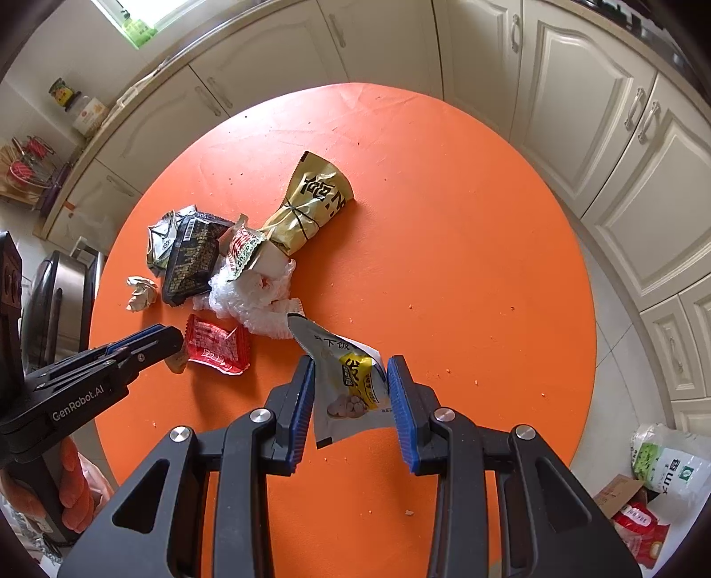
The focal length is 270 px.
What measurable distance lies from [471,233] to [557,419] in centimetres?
12.2

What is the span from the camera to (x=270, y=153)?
0.232m

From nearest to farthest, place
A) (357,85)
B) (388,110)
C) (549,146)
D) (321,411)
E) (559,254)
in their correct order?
(321,411) < (559,254) < (388,110) < (357,85) < (549,146)

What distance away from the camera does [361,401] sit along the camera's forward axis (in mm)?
110

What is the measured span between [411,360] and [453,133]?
0.574 feet

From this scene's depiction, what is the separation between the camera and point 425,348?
142 millimetres

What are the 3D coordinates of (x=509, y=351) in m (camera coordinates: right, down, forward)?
(0.086, 0.032, 0.128)

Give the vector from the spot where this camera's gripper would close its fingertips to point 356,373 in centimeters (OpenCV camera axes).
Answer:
(0.2, -0.3, -2.0)

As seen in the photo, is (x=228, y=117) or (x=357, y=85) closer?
(x=357, y=85)

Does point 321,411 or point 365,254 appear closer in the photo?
point 321,411

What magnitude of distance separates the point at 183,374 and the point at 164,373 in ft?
0.091

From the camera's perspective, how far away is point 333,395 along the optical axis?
0.360ft

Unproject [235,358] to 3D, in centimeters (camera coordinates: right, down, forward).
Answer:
(-7.4, 4.3, 16.4)

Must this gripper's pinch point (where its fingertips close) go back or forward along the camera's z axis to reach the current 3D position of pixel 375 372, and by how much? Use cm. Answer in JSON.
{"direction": "back", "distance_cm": 1.9}

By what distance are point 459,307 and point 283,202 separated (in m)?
0.133

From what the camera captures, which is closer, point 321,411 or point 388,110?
point 321,411

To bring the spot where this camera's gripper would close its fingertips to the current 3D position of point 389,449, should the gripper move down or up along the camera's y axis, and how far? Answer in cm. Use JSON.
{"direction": "down", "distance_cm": 4.8}

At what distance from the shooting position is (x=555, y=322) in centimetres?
12.3

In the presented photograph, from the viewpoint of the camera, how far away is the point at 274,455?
6.3cm

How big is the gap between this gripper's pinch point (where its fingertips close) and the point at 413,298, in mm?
53

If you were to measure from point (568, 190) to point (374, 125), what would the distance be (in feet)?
2.808

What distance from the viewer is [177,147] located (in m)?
0.685

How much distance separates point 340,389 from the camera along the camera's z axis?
110 millimetres

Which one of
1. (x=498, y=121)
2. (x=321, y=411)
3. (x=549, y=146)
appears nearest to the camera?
(x=321, y=411)

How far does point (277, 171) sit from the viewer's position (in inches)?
8.63

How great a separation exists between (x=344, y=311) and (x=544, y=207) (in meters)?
0.151

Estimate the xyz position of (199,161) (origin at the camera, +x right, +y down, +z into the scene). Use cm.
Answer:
(-18.7, -16.2, 27.6)
